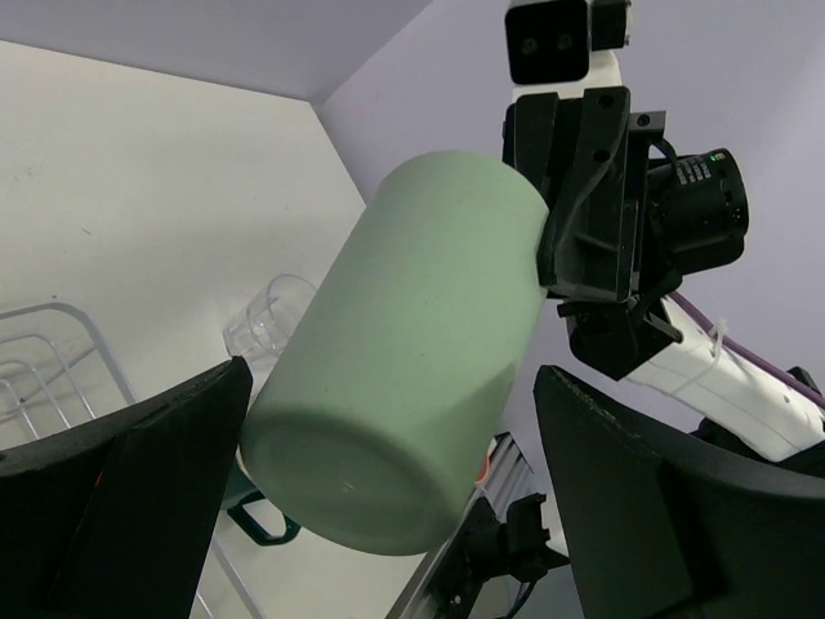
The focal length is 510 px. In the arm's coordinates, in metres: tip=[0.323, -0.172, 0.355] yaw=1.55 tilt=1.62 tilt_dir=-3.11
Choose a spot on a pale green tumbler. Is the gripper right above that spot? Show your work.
Pale green tumbler: pixel (374, 419)
Going straight down, the gripper lands at: (390, 372)
Gap right in the picture: about -0.014 m
Gap up in the picture: about -0.026 m
Picture right, in the arm's axes = (cos(yaw), sin(yaw)) = (cos(1.55), sin(1.55)) = (0.021, 1.000)
Picture up, in the arm's axes = (-sin(yaw), cos(yaw)) = (-1.000, 0.021)
Move = gap right * picture right + gap up * picture up = -0.014 * (0.021, 1.000) + (-0.026) * (-1.000, 0.021) = (0.026, -0.015) m
Goal = tip + move = (0.323, -0.172) + (0.026, -0.015) = (0.349, -0.187) m
Length of the move = sqrt(0.026^2 + (-0.015)^2) = 0.030 m
Lined up (within 0.02 m)? 0.030 >= 0.02, so no
